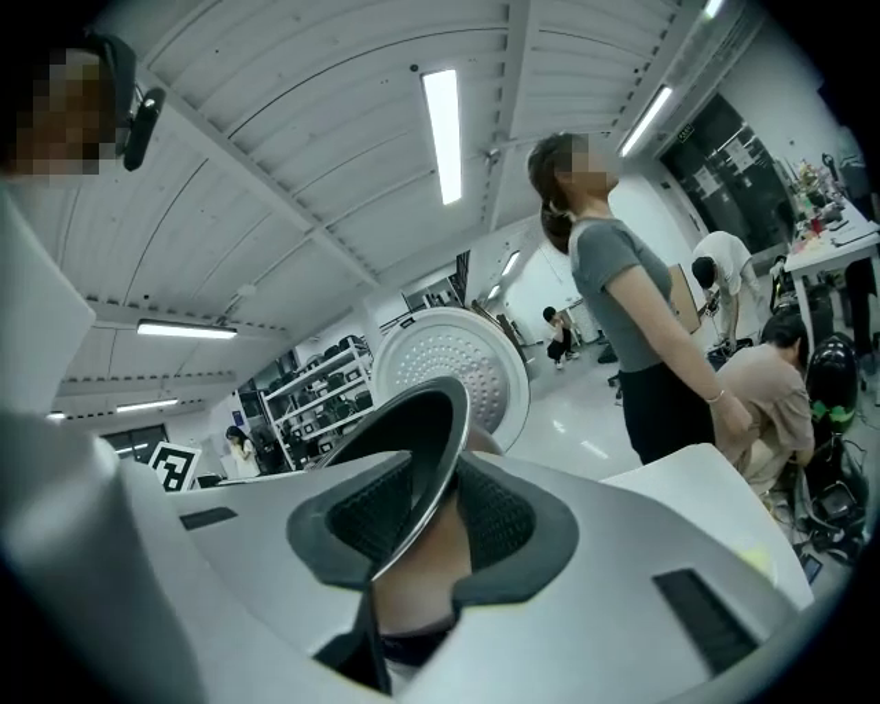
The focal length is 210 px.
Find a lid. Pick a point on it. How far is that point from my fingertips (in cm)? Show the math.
Where the fingertips would meet: pixel (424, 446), depth: about 10.7 cm
Lid: pixel (462, 360), depth: about 32.1 cm
Forward = object depth - fingertip depth = 32.1 - 10.7 = 21.4 cm
Right of the fingertips: about 4.7 cm
Down from the fingertips: about -3.4 cm
Straight-line distance = sqrt(forward^2 + right^2 + down^2) = sqrt(21.4^2 + 4.7^2 + (-3.4)^2) = 22.2 cm
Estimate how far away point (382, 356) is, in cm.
36.4
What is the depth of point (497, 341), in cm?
29.1
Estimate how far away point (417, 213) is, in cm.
229.4
